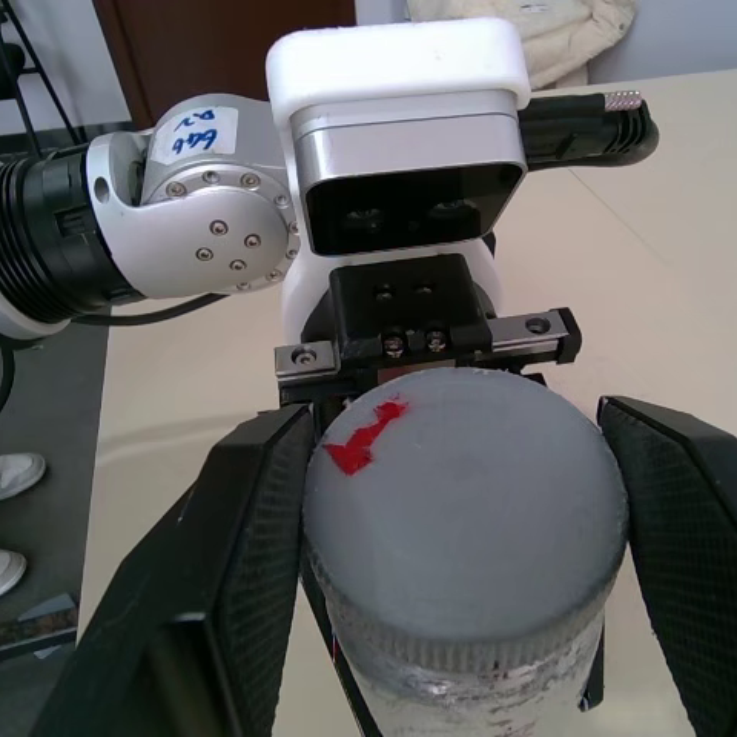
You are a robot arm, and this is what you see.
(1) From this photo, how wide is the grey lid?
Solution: 46 mm
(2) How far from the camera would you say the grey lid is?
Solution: 83 mm
